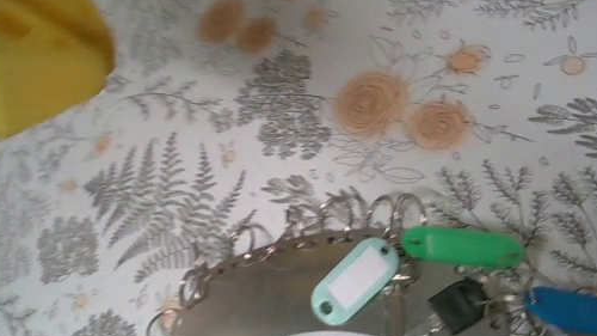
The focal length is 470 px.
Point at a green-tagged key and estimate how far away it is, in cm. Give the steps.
Position in the image: (426, 242)
Edge pixels: (461, 263), (464, 229)
Size in pixels = sqrt((464 - 461)^2 + (263 - 229)^2) = 34 px
True size ≈ 1.4 cm
Depth = focal length * true size / size in pixels = 470 * 1.4 / 34 = 19.4 cm
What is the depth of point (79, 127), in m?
0.385
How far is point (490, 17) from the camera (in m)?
0.242
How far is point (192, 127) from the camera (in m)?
0.321
